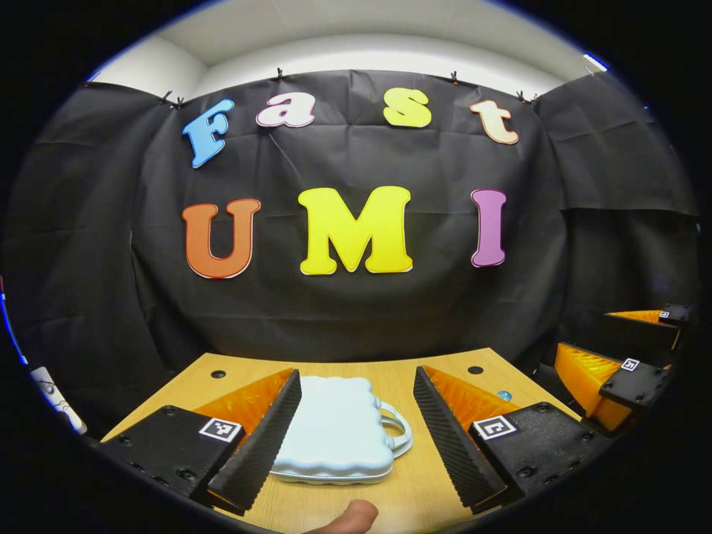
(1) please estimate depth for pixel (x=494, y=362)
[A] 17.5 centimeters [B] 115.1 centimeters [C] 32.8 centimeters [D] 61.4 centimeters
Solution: D
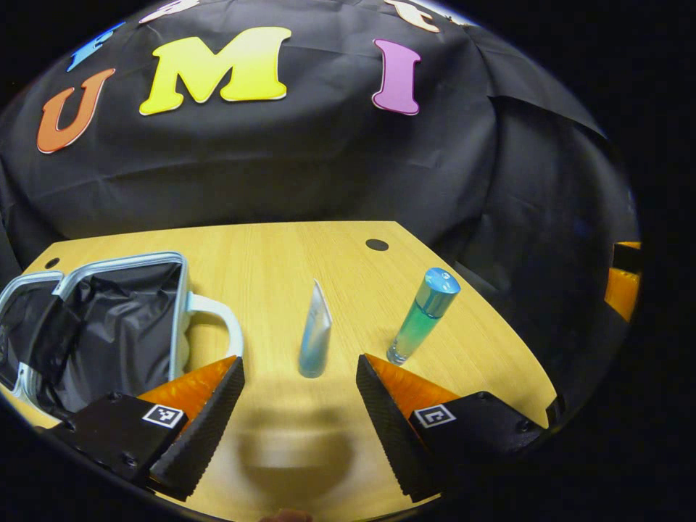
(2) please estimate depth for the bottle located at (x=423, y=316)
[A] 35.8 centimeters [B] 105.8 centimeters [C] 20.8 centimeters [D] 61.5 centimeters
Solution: C
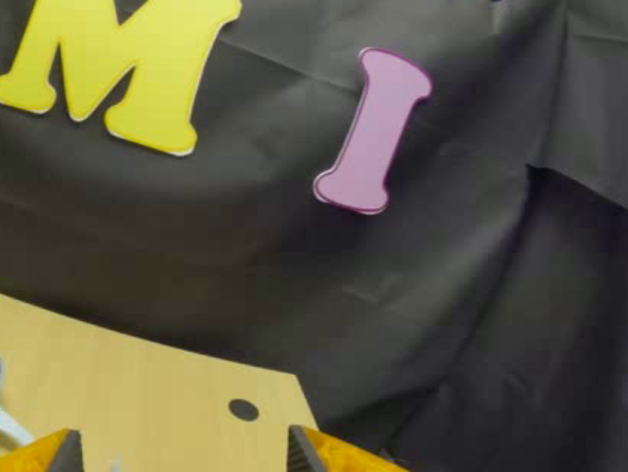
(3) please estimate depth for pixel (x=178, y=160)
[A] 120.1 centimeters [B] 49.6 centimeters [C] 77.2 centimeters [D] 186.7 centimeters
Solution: C
